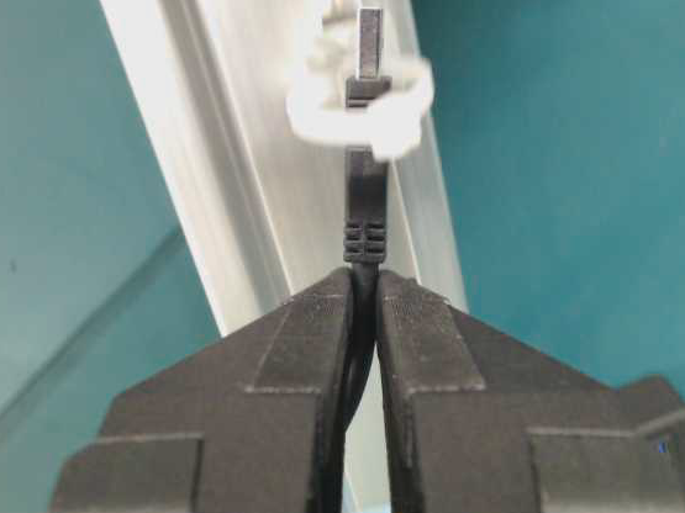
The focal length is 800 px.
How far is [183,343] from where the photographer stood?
0.22 m

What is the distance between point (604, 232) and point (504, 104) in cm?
5.0

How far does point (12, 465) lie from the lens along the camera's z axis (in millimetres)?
233

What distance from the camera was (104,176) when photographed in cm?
20.2

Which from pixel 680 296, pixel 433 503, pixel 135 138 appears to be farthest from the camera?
pixel 680 296

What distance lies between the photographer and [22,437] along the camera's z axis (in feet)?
0.75

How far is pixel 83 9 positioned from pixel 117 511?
0.15 metres

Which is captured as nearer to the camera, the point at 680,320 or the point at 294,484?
the point at 294,484

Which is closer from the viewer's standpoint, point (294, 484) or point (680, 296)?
point (294, 484)

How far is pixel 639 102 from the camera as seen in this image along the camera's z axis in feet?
0.70

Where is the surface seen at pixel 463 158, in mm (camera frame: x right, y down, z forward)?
(32, -26, 213)

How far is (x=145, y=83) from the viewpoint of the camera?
0.569ft

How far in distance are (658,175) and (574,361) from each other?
2.42 inches

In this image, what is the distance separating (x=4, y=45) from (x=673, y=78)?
16.7cm

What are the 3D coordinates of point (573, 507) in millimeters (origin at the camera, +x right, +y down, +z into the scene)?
(20, 22, 69)

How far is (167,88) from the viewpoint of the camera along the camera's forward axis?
0.17m

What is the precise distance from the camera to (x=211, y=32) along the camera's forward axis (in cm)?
17.1

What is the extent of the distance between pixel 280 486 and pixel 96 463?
0.055ft

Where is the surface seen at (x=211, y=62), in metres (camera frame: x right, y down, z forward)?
(-0.028, -0.042, 0.174)

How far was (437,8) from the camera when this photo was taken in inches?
7.72

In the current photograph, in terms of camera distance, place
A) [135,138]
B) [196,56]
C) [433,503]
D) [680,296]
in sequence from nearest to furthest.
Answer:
[433,503] → [196,56] → [135,138] → [680,296]

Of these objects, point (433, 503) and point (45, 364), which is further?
point (45, 364)

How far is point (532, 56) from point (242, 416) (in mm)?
153
